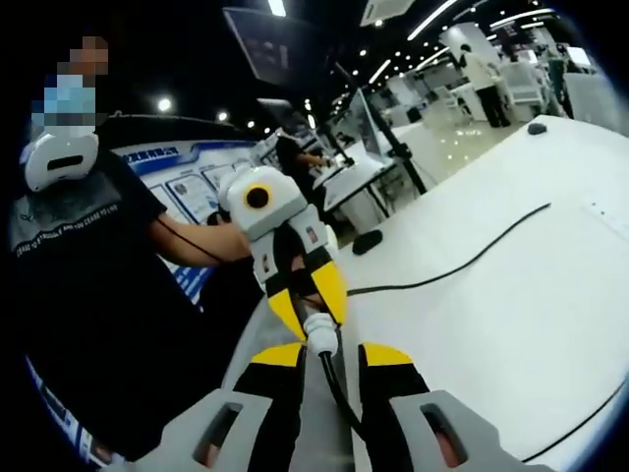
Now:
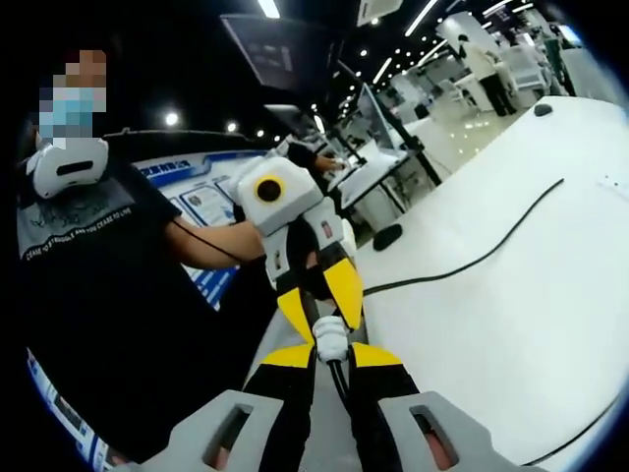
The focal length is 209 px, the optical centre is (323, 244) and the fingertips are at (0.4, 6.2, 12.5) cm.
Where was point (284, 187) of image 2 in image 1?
[272, 195]
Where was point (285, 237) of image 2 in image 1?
[271, 242]
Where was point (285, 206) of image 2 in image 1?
[272, 213]
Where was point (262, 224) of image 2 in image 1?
[250, 229]
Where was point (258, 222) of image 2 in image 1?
[246, 228]
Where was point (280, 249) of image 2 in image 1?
[267, 253]
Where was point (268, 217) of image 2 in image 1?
[255, 223]
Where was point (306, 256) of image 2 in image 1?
[291, 259]
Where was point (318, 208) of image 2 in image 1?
[303, 215]
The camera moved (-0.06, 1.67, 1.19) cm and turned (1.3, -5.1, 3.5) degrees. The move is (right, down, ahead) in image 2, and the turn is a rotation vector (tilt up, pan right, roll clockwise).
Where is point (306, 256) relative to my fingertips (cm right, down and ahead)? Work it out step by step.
Match in image 1: (291, 259)
Lens distortion: too large to triangulate
Estimated depth ≈ 20.7 cm
Right of the camera = (x - centre x) × depth / focal length = (306 - 323) × 20.7 / 209 = -1.7 cm
Down from the camera = (y - centre y) × depth / focal length = (256 - 244) × 20.7 / 209 = 1.2 cm
From the fingertips = (right, down, depth) - fingertips = (-1.7, 1.2, 20.7) - (0.4, 6.2, 12.5) = (-2.1, -5.0, 8.2) cm
Between the fingers? no
